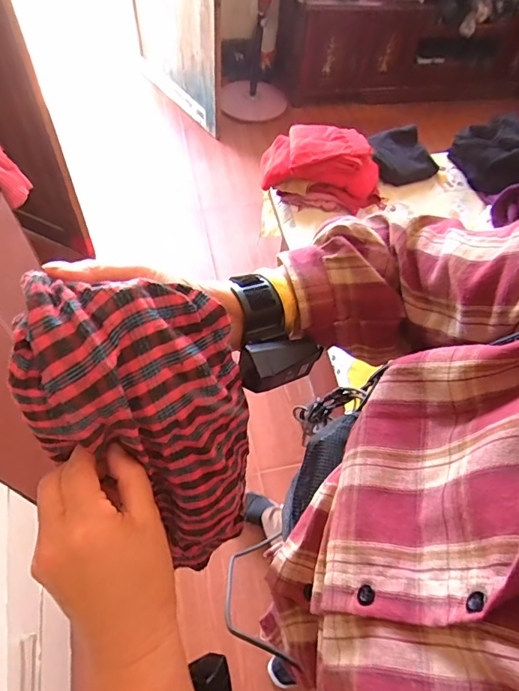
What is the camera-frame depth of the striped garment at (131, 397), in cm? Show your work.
Edges: (174, 285), (176, 567)
Physical span across the line of sight ≈ 19.8 cm
Apparent span = √((176 - 174)² + (567 - 285)²) = 282 px
Focal length ≈ 440 px
Distance = focal length · physical span / apparent span = 440 · 19.8 / 282 = 30.9 cm
